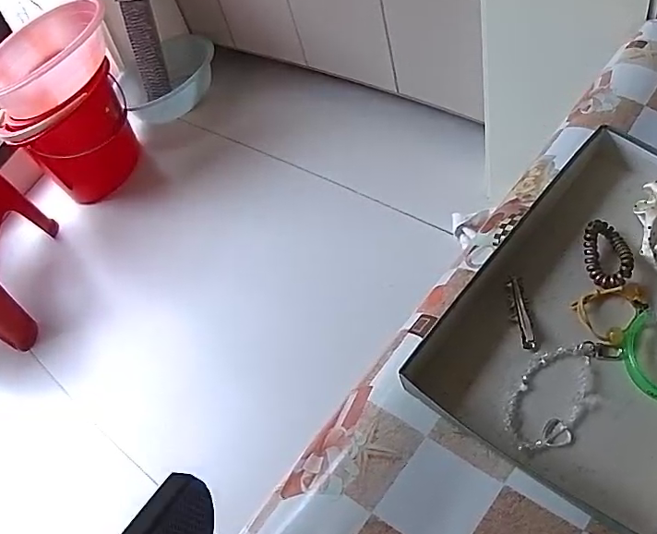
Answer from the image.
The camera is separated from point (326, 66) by 55.8 in.
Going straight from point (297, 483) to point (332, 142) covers 42.9 in.
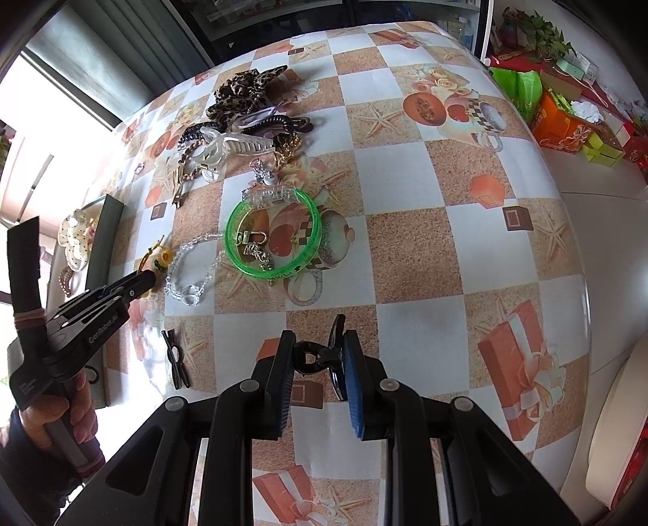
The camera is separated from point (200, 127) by 9.8 in.
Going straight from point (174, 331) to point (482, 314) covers 9.9 in.
